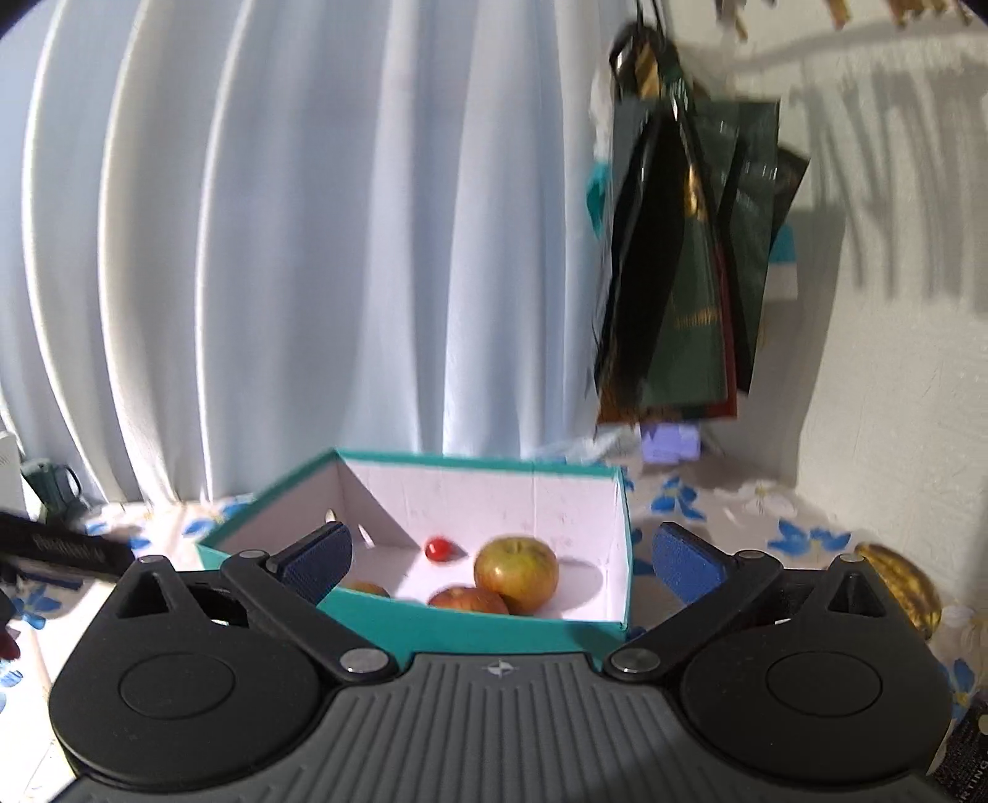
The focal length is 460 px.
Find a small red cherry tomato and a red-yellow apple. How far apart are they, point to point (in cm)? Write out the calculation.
Small red cherry tomato: pixel (440, 550), depth ≈ 43.8 cm
Red-yellow apple: pixel (516, 567), depth ≈ 35.0 cm
Difference across the image ≈ 7.3 cm
Depth difference = 43.8 - 35.0 = 8.8 cm
Distance = √(difference across the image² + depth difference²) = √(7.3² + 8.8²) = 11.4 cm
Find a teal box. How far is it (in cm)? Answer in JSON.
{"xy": [393, 500], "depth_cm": 45.5}
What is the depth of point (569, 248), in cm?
61.5
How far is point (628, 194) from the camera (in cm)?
37.9
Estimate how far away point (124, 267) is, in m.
0.422
